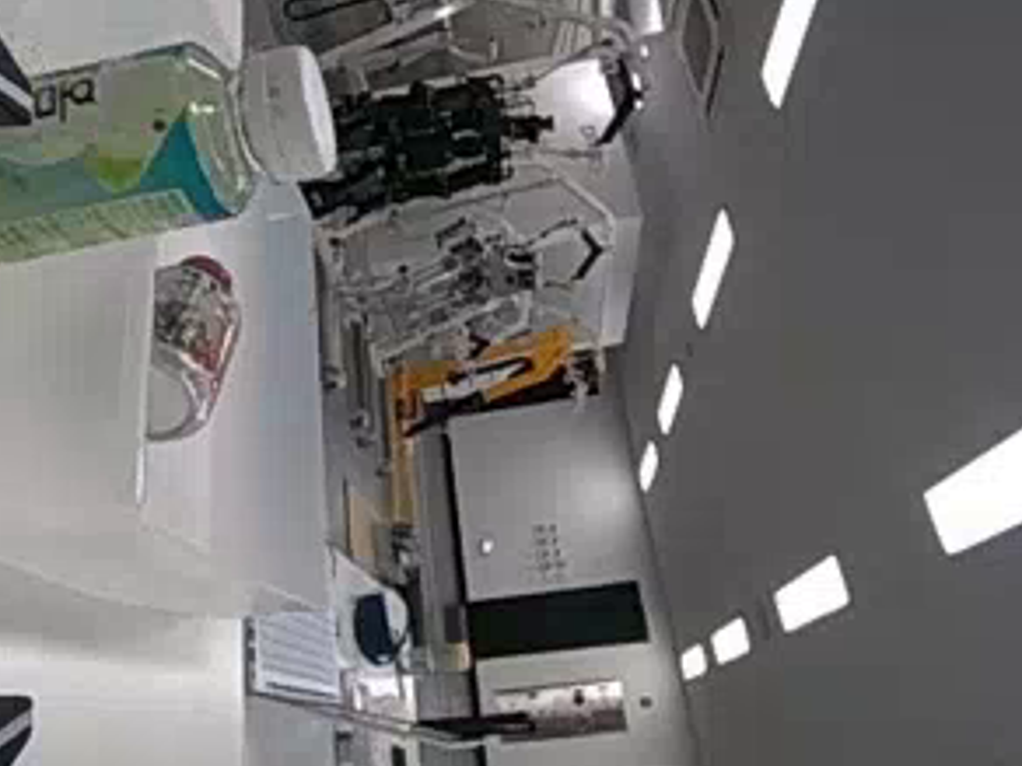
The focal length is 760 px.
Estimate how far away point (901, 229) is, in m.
3.170
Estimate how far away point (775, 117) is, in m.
4.214
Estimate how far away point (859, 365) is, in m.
3.644
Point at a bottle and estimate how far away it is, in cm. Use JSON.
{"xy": [159, 138], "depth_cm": 21.3}
